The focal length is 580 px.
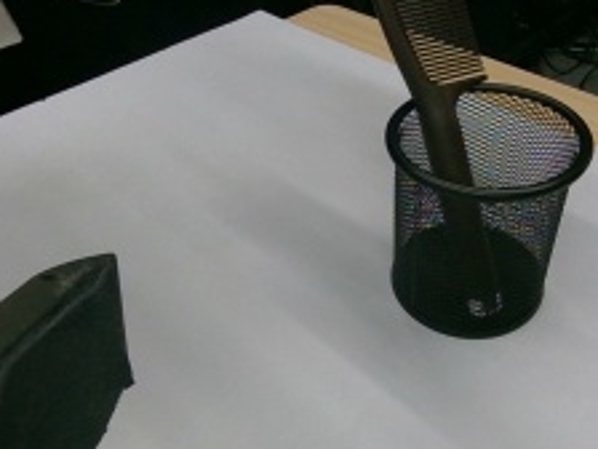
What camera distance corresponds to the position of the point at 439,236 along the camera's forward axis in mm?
256

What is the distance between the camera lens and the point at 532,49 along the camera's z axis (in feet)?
5.739

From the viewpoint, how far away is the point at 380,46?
1.902ft

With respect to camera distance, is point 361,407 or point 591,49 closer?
point 361,407

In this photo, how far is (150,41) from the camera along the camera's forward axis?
39.00 inches

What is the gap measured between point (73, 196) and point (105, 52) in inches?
23.33

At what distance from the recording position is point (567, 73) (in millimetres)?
1746

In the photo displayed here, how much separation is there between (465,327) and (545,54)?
1797mm

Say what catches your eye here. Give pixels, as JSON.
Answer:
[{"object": "comb", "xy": [431, 44]}]

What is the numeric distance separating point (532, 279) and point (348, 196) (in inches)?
5.70

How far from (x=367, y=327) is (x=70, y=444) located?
0.240 m

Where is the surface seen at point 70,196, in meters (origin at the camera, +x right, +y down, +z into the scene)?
(-0.158, -0.019, 0.413)

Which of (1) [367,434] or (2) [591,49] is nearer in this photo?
(1) [367,434]

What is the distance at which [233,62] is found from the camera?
0.543 metres

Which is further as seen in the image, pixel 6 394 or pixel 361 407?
pixel 361 407

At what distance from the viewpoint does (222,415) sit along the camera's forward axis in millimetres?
274

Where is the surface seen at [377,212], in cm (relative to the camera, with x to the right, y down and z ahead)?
(5.1, -0.8, 37.1)

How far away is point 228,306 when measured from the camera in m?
0.325
